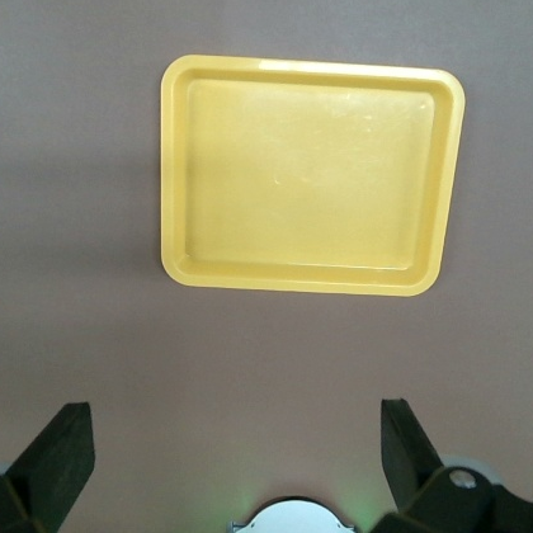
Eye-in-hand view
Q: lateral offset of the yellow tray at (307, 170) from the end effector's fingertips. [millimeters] right: 60 millimeters
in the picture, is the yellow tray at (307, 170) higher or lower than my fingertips higher
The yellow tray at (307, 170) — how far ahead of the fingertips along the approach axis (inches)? 17.0 inches
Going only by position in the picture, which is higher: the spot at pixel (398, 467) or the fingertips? the fingertips
